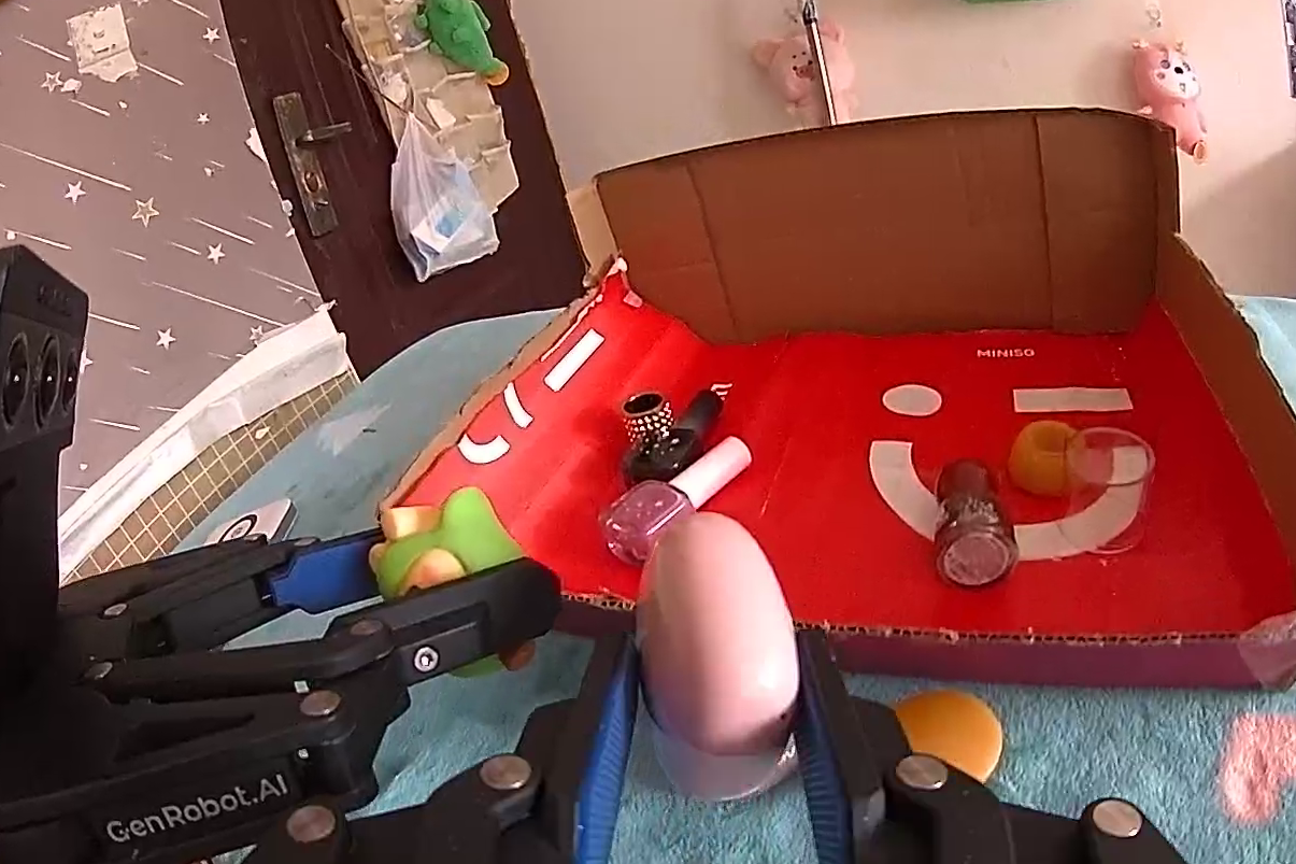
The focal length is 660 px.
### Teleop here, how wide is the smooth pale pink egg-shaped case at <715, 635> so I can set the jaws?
26 mm

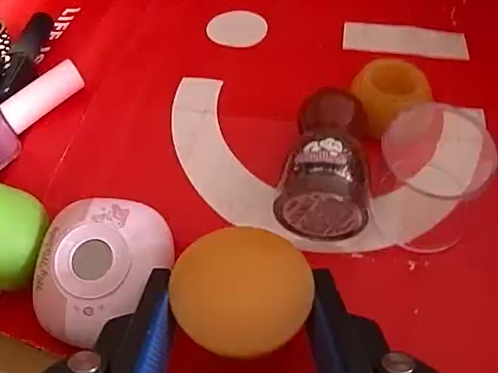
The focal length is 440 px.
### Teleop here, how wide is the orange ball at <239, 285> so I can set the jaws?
37 mm

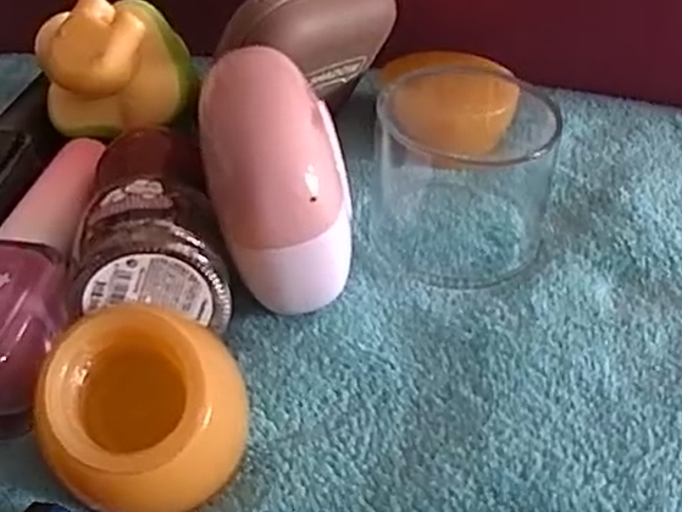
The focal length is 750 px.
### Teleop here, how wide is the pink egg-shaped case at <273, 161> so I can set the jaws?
25 mm

